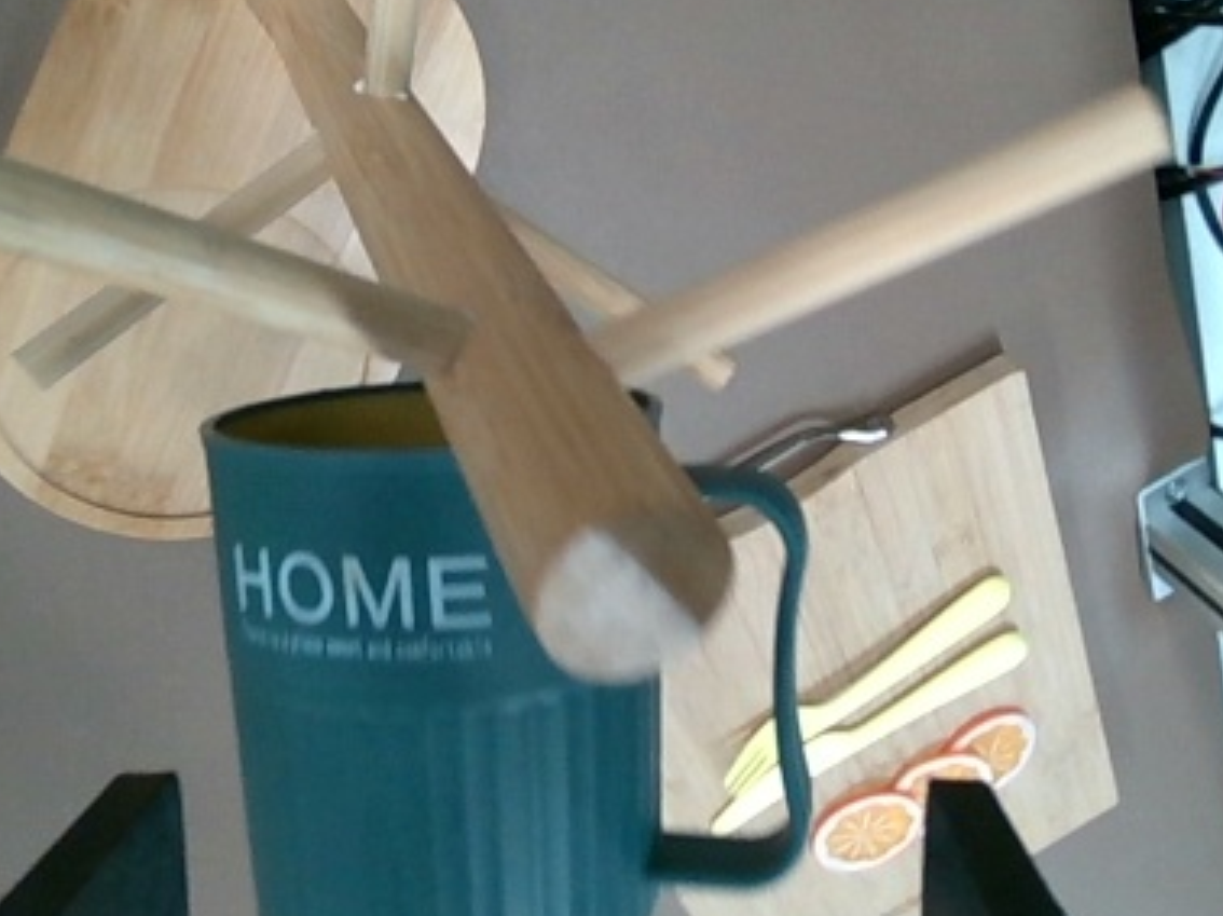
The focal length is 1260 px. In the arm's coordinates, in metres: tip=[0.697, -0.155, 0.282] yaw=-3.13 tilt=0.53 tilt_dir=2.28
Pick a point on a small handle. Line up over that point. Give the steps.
Small handle: pixel (690, 856)
Spot straight below the gripper: (482, 680)
Offset right in the picture ≈ 0.033 m
Offset up in the picture ≈ -0.050 m
Picture right, in the arm's axes = (cos(yaw), sin(yaw)) = (cos(-3.13), sin(-3.13)) = (-1.000, -0.012)
Picture up, in the arm's axes = (-sin(yaw), cos(yaw)) = (0.012, -1.000)
Move = offset right · picture right + offset up · picture up = 0.033 · (-1.000, -0.012) + (-0.050) · (0.012, -1.000) = (-0.034, 0.050) m
Target = tip + move = (0.697, -0.155) + (-0.034, 0.050) = (0.663, -0.105) m
Length of the move = √((-0.034)² + 0.050²) = 0.060 m
Lined up to begin with (within 0.02 m)? 0.060 ≥ 0.02, so no
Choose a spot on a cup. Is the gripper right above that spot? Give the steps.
Cup: pixel (461, 846)
Spot straight below the gripper: (482, 680)
Offset right in the picture ≈ -0.007 m
Offset up in the picture ≈ -0.026 m
Picture right, in the arm's axes = (cos(yaw), sin(yaw)) = (cos(-3.13), sin(-3.13)) = (-1.000, -0.012)
Picture up, in the arm's axes = (-sin(yaw), cos(yaw)) = (0.012, -1.000)
Move = offset right · picture right + offset up · picture up = -0.007 · (-1.000, -0.012) + (-0.026) · (0.012, -1.000) = (0.007, 0.026) m
Target = tip + move = (0.697, -0.155) + (0.007, 0.026) = (0.704, -0.129) m
Length of the move = √(0.007² + 0.026²) = 0.027 m
Lined up (within 0.02 m)? 0.027 ≥ 0.02, so no
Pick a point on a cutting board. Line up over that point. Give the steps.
Cutting board: pixel (926, 509)
Spot straight below the gripper: (482, 680)
Offset right in the picture ≈ 0.248 m
Offset up in the picture ≈ -0.176 m (measured in the arm's xy plane; from this camera angle, the point appears above the landing spot)
Picture right, in the arm's axes = (cos(yaw), sin(yaw)) = (cos(-3.13), sin(-3.13)) = (-1.000, -0.012)
Picture up, in the arm's axes = (-sin(yaw), cos(yaw)) = (0.012, -1.000)
Move = offset right · picture right + offset up · picture up = 0.248 · (-1.000, -0.012) + (-0.176) · (0.012, -1.000) = (-0.250, 0.173) m
Target = tip + move = (0.697, -0.155) + (-0.250, 0.173) = (0.447, 0.018) m
Length of the move = √((-0.250)² + 0.173²) = 0.304 m
Lined up to begin with (within 0.02 m)? 0.304 ≥ 0.02, so no
